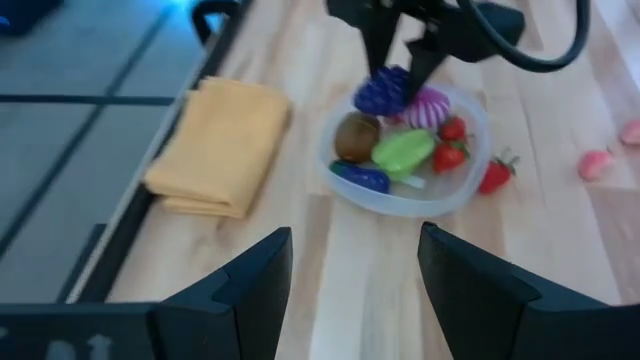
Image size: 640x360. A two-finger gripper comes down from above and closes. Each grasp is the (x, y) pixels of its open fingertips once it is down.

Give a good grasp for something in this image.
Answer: [[567, 157], [611, 182]]

